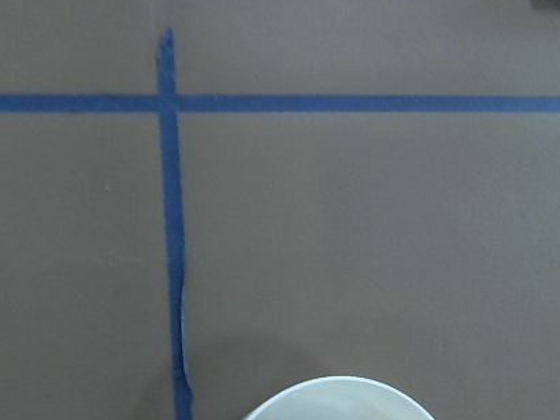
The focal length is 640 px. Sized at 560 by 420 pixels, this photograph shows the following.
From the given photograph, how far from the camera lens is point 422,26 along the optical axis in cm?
38.4

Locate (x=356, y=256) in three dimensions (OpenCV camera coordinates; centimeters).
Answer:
(4.1, 2.5, 34.5)

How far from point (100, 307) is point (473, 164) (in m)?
0.223

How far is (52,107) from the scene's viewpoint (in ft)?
1.008

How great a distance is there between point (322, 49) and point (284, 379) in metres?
0.181

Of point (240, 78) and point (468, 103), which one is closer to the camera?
point (240, 78)

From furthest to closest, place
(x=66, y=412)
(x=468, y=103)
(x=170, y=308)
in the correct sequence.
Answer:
(x=468, y=103) > (x=170, y=308) > (x=66, y=412)

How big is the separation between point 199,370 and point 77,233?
90mm

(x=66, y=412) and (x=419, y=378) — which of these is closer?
(x=66, y=412)

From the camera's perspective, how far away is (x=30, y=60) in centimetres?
30.9

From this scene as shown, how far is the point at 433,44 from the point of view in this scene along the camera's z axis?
384mm

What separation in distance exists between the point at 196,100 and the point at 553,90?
8.69 inches

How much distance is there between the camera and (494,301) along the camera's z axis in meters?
0.366

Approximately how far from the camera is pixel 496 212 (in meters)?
0.377

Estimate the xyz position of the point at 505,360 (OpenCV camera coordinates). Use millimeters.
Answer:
(124, 83, 362)

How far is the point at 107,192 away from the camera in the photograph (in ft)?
1.015

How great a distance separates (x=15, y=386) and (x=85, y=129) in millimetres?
128

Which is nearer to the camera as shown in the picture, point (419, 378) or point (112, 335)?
point (112, 335)

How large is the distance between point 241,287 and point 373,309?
0.073 m

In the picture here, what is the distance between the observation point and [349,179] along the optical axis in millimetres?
352

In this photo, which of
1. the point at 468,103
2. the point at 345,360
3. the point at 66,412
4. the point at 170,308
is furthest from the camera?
the point at 468,103

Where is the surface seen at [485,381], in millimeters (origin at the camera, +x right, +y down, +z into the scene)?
(111, 93, 355)

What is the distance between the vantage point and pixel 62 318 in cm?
29.2
